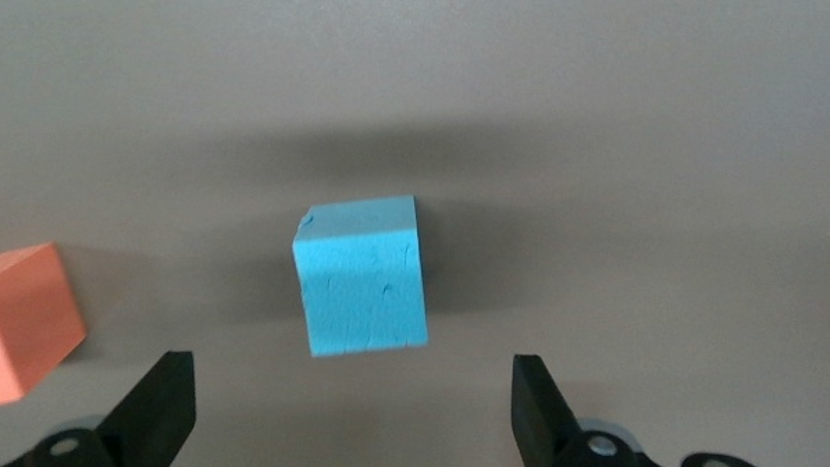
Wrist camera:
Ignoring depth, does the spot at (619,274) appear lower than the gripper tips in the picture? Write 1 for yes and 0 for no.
0
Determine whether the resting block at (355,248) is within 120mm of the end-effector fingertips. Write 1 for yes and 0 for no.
1
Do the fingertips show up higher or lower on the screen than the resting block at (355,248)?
lower
